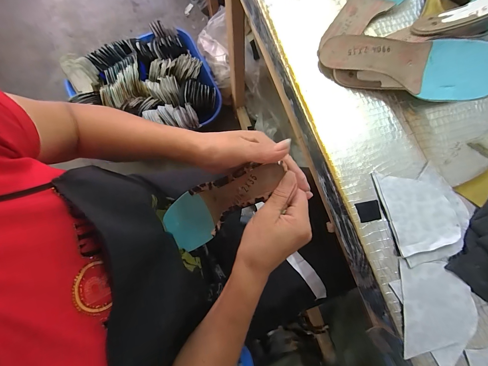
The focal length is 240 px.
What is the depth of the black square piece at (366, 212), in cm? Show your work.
Endpoints: (357, 213), (379, 208)
True span ≈ 3.3 cm
Span in the image = √((379 - 357)² + (213 - 208)²) = 23 px
Distance = focal length × true span / span in the image = 240 × 3.3 / 23 = 34.4 cm
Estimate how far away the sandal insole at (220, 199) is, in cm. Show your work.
Endpoints: (174, 239), (281, 161)
True span ≈ 18.9 cm
Span in the image = √((281 - 174)² + (239 - 161)²) = 132 px
Distance = focal length × true span / span in the image = 240 × 18.9 / 132 = 34.4 cm
